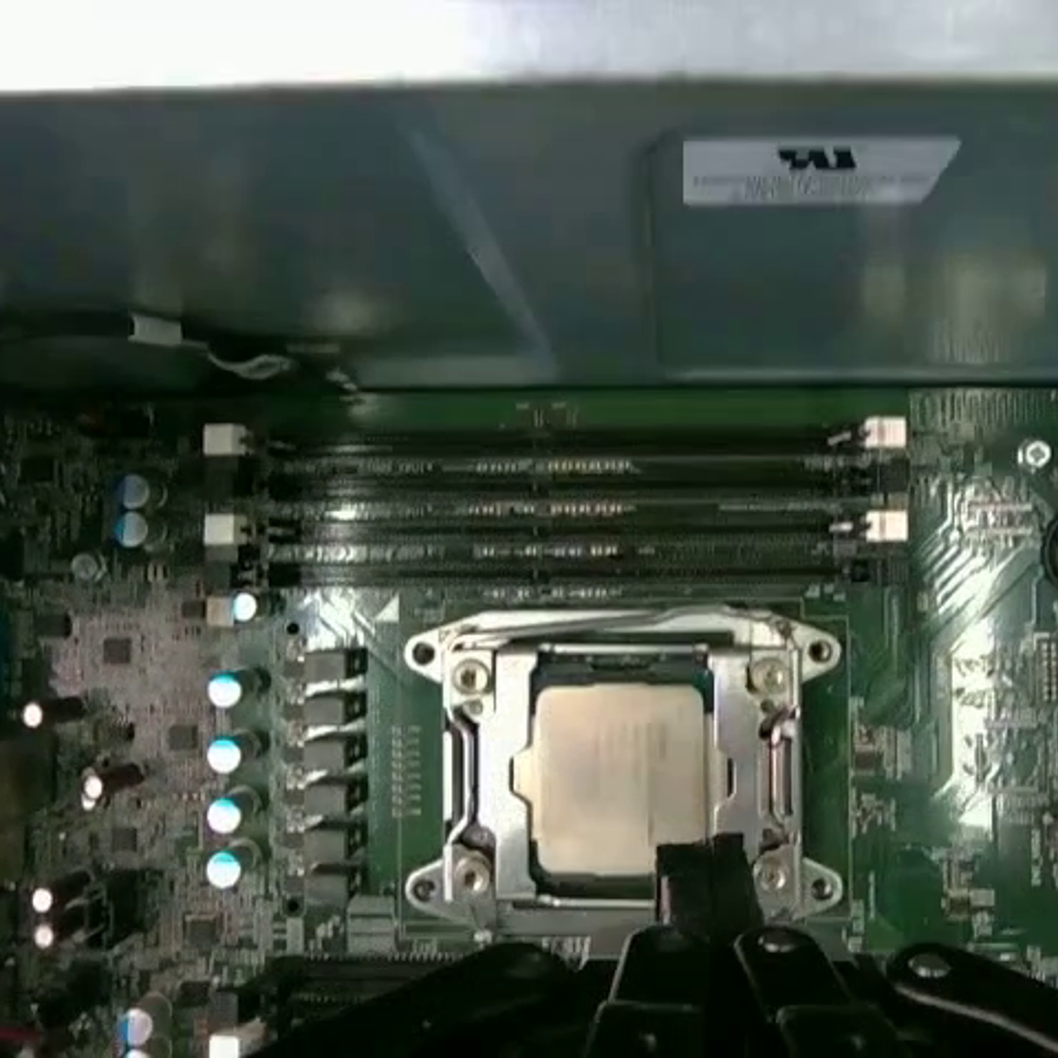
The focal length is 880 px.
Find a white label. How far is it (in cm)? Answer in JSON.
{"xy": [796, 170], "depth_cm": 10.0}
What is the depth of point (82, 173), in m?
0.102
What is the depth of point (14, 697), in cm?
20.8
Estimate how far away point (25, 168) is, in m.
0.101
